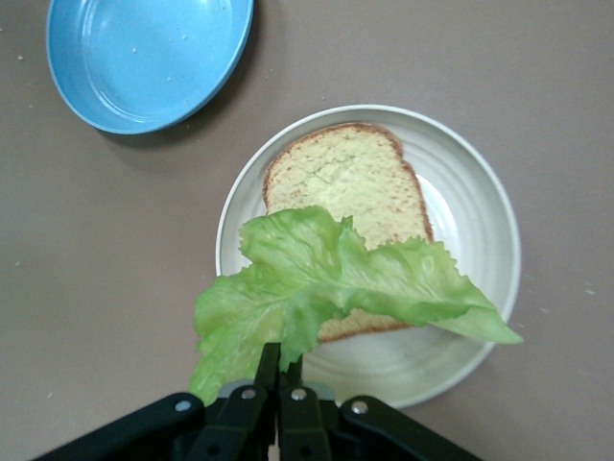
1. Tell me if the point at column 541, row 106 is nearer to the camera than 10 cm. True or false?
False
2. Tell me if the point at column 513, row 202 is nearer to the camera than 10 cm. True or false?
False
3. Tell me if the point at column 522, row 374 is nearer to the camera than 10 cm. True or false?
False
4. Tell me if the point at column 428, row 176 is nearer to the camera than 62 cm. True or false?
True
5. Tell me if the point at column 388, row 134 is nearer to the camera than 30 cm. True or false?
True
